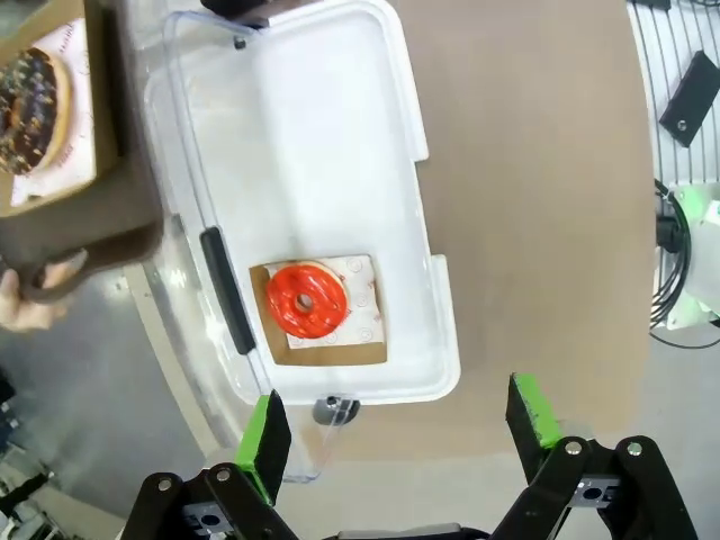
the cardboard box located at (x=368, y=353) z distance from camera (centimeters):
45.2
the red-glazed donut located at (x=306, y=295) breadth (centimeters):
8.4
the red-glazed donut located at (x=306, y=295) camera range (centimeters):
42.4
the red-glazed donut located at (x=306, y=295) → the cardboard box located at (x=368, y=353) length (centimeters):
9.8
